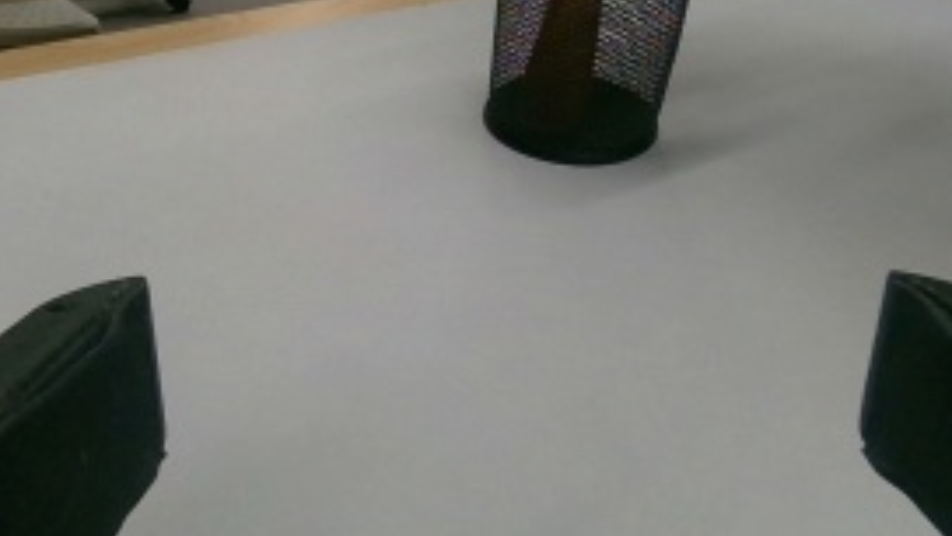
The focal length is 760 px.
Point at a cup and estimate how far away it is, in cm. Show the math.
Pixel: (596, 22)
Edges: (494, 19), (679, 32)
Apparent size = √((679 − 494)² + (32 − 19)²) = 185 px
Physical size ≈ 7.8 cm
Distance = focal length × physical size ÷ apparent size = 760 × 7.8 ÷ 185 = 32.0 cm
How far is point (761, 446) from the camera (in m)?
0.214
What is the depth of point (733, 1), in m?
0.515
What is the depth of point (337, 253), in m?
0.280
